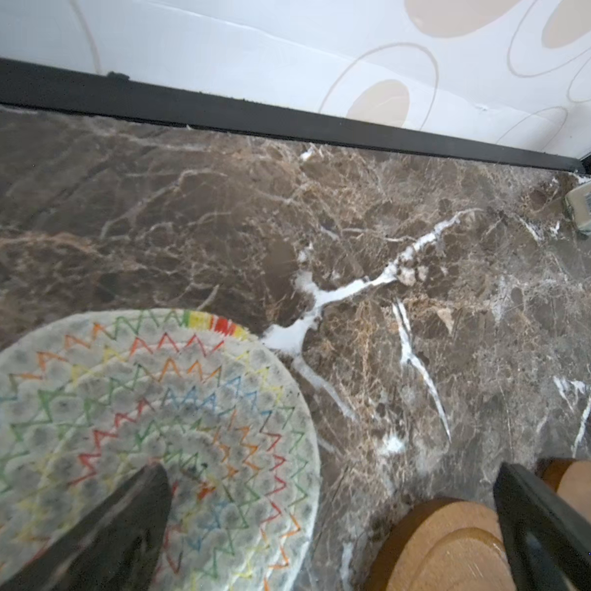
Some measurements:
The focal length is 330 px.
- the wooden disc at <443, 548> forward distance from tips along the approach axis: 1.8 centimeters
- left or right from the jaws to the wooden disc at <443, 548>: right
- wrist-cam vertical offset from the gripper axis to the wooden disc at <443, 548>: down by 6.4 centimeters
